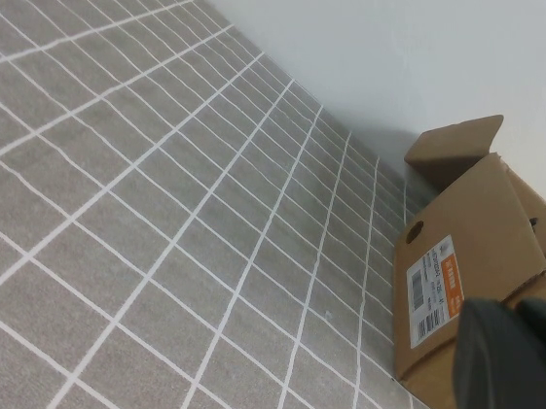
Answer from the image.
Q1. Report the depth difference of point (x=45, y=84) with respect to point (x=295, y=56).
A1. Approximately -367 millimeters

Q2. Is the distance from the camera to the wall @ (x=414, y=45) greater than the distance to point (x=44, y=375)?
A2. Yes

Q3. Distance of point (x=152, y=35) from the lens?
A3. Approximately 545 millimeters

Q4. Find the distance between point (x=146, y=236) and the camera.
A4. Approximately 336 millimeters

